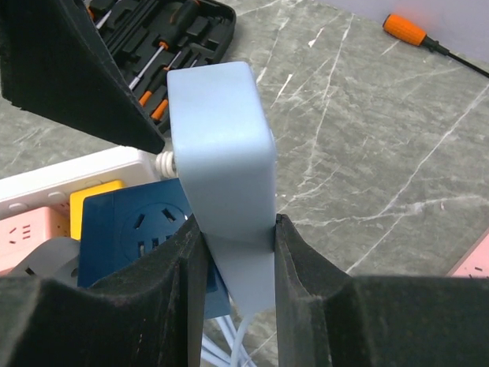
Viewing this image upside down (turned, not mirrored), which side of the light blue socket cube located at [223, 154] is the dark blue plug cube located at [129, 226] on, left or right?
right
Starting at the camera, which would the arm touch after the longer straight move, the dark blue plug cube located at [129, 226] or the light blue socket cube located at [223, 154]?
the dark blue plug cube
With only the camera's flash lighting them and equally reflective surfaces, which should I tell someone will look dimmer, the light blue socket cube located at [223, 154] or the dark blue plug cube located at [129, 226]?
the dark blue plug cube
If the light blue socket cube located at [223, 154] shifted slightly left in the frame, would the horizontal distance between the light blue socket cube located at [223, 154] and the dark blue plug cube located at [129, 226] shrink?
yes
